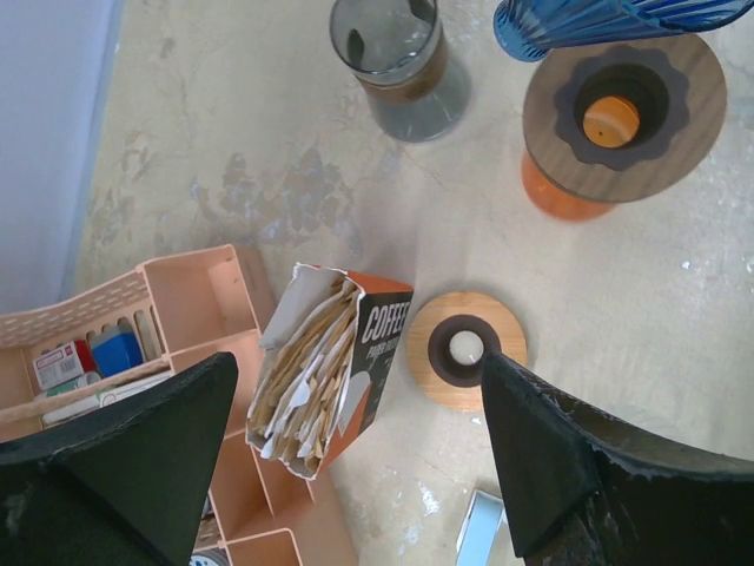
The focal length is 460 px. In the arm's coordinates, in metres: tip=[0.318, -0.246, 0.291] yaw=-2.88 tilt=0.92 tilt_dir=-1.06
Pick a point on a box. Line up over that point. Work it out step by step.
Box: pixel (383, 300)
Spot straight below the gripper: (463, 330)
Error right in the image ≈ -0.046 m
Error up in the image ≈ 0.024 m
Image right, in the arm's axes = (cos(yaw), sin(yaw)) = (cos(-2.88), sin(-2.88)) = (-0.966, -0.259)
Image up, in the arm's axes = (-sin(yaw), cos(yaw)) = (0.259, -0.966)
Move = error right * image right + error up * image up = -0.046 * (-0.966, -0.259) + 0.024 * (0.259, -0.966) = (0.051, -0.011) m
New position = tip + move = (0.318, -0.246) + (0.051, -0.011) = (0.369, -0.257) m
Length of the move = sqrt(0.051^2 + (-0.011)^2) = 0.052 m
Lined up to begin with (within 0.02 m)? 0.052 >= 0.02, so no
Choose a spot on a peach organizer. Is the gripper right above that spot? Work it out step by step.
Peach organizer: pixel (194, 305)
Spot straight below the gripper: (463, 330)
Error right in the image ≈ -0.250 m
Error up in the image ≈ 0.020 m
Image right, in the arm's axes = (cos(yaw), sin(yaw)) = (cos(-2.88), sin(-2.88)) = (-0.966, -0.259)
Image up, in the arm's axes = (-sin(yaw), cos(yaw)) = (0.259, -0.966)
Move = error right * image right + error up * image up = -0.250 * (-0.966, -0.259) + 0.020 * (0.259, -0.966) = (0.247, 0.045) m
New position = tip + move = (0.318, -0.246) + (0.247, 0.045) = (0.565, -0.201) m
Length of the move = sqrt(0.247^2 + 0.045^2) = 0.251 m
Lined up (within 0.02 m)? 0.251 >= 0.02, so no
